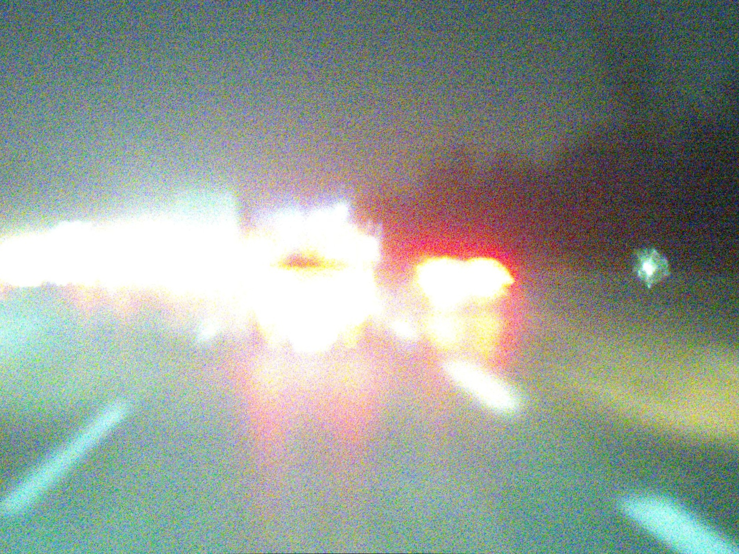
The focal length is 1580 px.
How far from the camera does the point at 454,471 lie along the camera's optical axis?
1124 cm

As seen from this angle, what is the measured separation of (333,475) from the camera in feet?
36.2

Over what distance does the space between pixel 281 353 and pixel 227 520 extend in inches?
490

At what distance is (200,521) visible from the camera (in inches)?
359

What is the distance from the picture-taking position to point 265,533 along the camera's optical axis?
28.8ft

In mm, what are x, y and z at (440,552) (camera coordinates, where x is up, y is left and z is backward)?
(-1427, -372, -8252)

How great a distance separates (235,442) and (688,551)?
506 cm

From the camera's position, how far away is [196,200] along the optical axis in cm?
6078

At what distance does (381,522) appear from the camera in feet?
29.6

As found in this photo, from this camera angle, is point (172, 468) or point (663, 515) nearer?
point (663, 515)

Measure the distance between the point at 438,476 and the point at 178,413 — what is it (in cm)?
487

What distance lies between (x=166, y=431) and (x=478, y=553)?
5.94m

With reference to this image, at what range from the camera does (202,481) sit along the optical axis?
10.7 meters

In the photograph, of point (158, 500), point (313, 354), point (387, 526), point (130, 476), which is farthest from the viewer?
point (313, 354)

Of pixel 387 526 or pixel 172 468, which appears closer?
pixel 387 526

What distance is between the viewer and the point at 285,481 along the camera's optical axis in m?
10.8

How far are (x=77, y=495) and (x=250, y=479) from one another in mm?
1255

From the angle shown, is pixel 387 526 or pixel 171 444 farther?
pixel 171 444

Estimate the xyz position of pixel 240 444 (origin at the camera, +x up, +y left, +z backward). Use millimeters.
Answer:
(-1325, 1026, -12598)

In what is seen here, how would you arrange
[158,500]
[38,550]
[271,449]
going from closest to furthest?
1. [38,550]
2. [158,500]
3. [271,449]

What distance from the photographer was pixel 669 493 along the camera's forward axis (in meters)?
10.0

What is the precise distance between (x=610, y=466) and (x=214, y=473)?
284cm

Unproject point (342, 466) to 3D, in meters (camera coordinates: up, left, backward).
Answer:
(-1.35, 0.20, -11.33)
